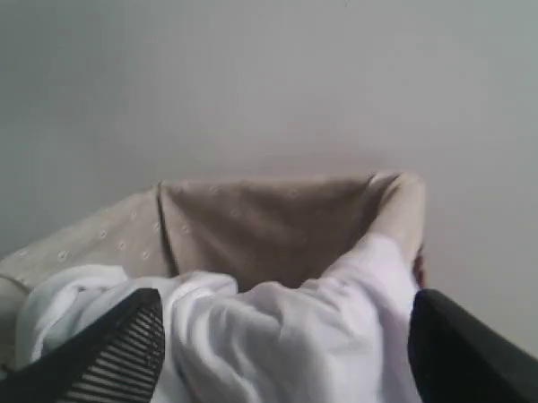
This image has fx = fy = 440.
For the arm to point straight at the cloth at [273, 355], its up/down shift in the gripper's own frame is 6.1 centimetres down.
The cloth at [273, 355] lies ahead of the gripper tips, along the gripper axis, by 5.6 centimetres.
Measured sideways from the fingers, the position of the cloth at [273, 355] is 0.4 centimetres to the left.
